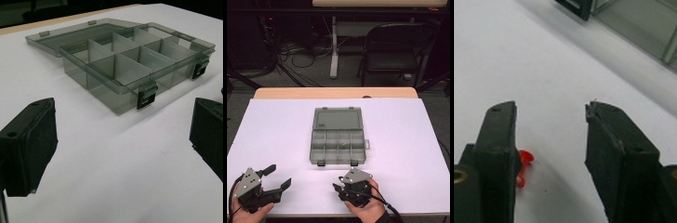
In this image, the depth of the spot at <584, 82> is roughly 0.153 meters.
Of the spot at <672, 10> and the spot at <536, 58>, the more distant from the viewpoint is the spot at <536, 58>.
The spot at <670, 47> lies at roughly 0.152 meters from the camera.
